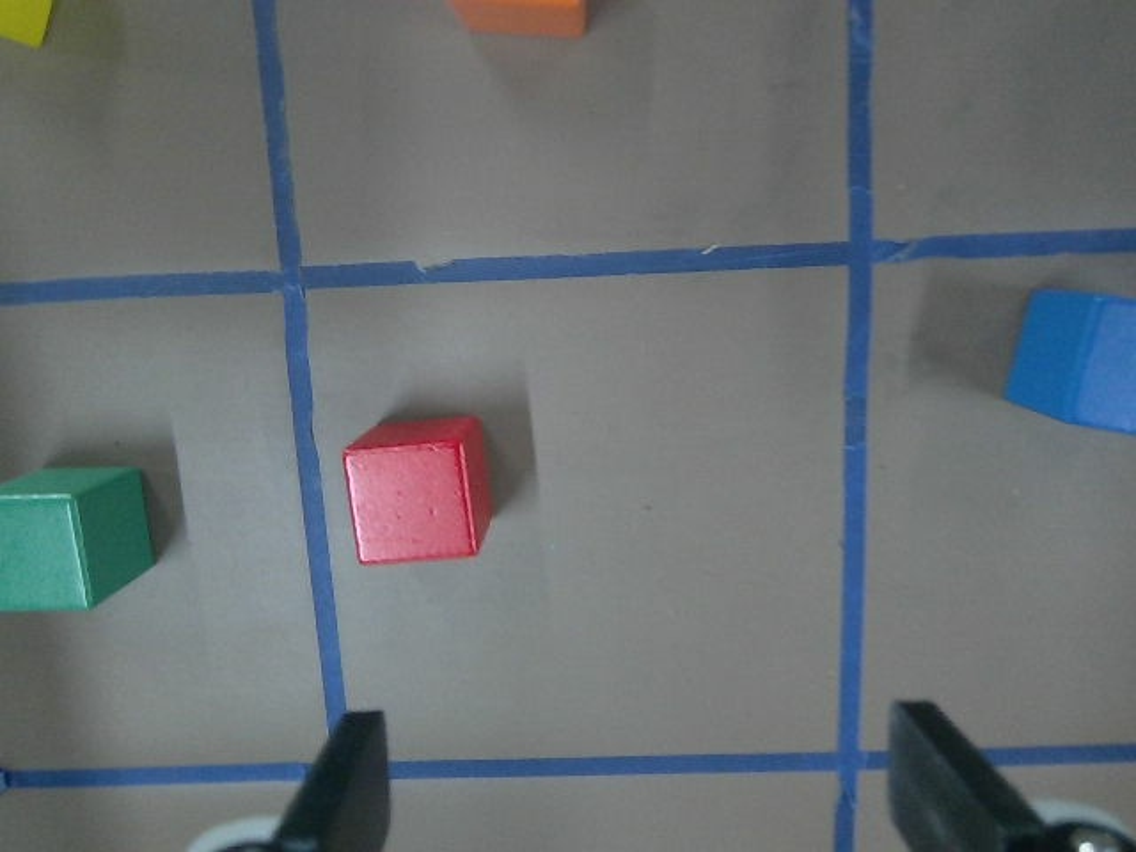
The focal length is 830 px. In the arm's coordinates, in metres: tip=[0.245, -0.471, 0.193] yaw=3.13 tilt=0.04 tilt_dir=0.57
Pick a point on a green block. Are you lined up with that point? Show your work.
Green block: at (73, 522)
Spot straight below the gripper: (614, 490)
Gap right in the image: about -0.219 m
Gap up in the image: about 0.001 m
Image right, in the arm's axes = (cos(yaw), sin(yaw)) = (cos(3.13), sin(3.13)) = (-1.000, 0.012)
Image up, in the arm's axes = (-sin(yaw), cos(yaw)) = (-0.012, -1.000)
Move = gap right * image right + gap up * image up = -0.219 * (-1.000, 0.012) + 0.001 * (-0.012, -1.000) = (0.219, -0.004) m
Goal = tip + move = (0.245, -0.471) + (0.219, -0.004) = (0.464, -0.475) m
Distance to move = sqrt(0.219^2 + (-0.004)^2) = 0.219 m
Lined up (within 0.02 m)? 0.219 >= 0.02, so no
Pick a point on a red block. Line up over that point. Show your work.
Red block: at (416, 474)
Spot straight below the gripper: (614, 490)
Gap right in the image: about -0.078 m
Gap up in the image: about 0.018 m
Image right, in the arm's axes = (cos(yaw), sin(yaw)) = (cos(3.13), sin(3.13)) = (-1.000, 0.012)
Image up, in the arm's axes = (-sin(yaw), cos(yaw)) = (-0.012, -1.000)
Move = gap right * image right + gap up * image up = -0.078 * (-1.000, 0.012) + 0.018 * (-0.012, -1.000) = (0.078, -0.019) m
Goal = tip + move = (0.245, -0.471) + (0.078, -0.019) = (0.323, -0.490) m
Distance to move = sqrt(0.078^2 + (-0.019)^2) = 0.080 m
Lined up before moving (within 0.02 m)? 0.080 >= 0.02, so no
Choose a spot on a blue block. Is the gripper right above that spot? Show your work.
Blue block: at (1074, 362)
Spot straight below the gripper: (614, 490)
Gap right in the image: about 0.174 m
Gap up in the image: about 0.057 m
Image right, in the arm's axes = (cos(yaw), sin(yaw)) = (cos(3.13), sin(3.13)) = (-1.000, 0.012)
Image up, in the arm's axes = (-sin(yaw), cos(yaw)) = (-0.012, -1.000)
Move = gap right * image right + gap up * image up = 0.174 * (-1.000, 0.012) + 0.057 * (-0.012, -1.000) = (-0.175, -0.055) m
Goal = tip + move = (0.245, -0.471) + (-0.175, -0.055) = (0.070, -0.526) m
Distance to move = sqrt((-0.175)^2 + (-0.055)^2) = 0.183 m
Lined up (within 0.02 m)? 0.183 >= 0.02, so no
